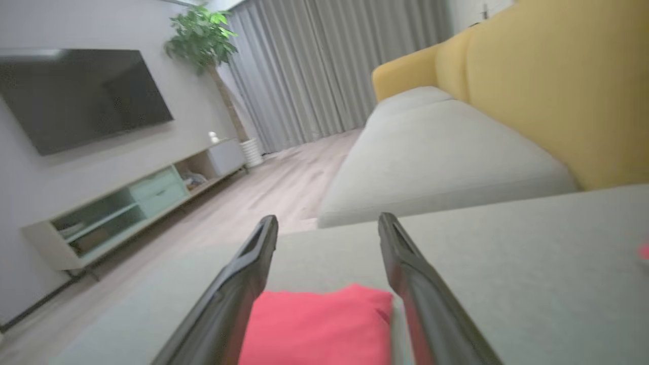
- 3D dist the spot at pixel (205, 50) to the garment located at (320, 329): 3653 millimeters.
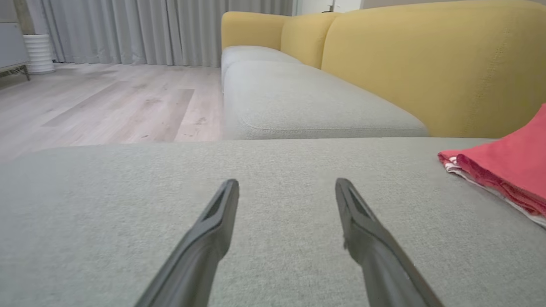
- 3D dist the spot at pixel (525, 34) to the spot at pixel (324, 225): 717 millimeters.
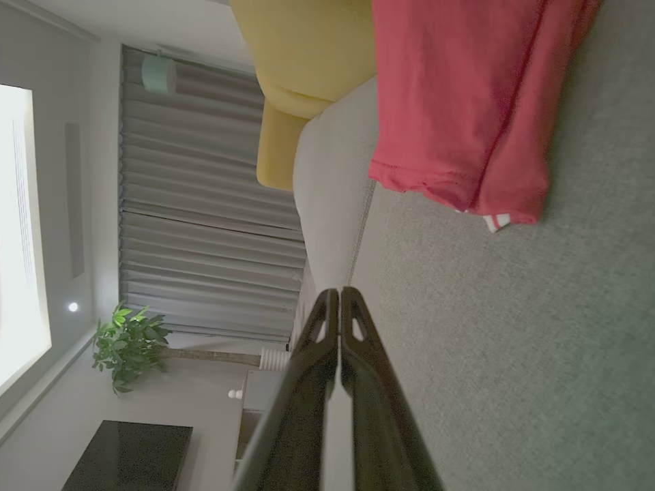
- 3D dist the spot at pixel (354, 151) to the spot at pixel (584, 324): 571 millimeters.
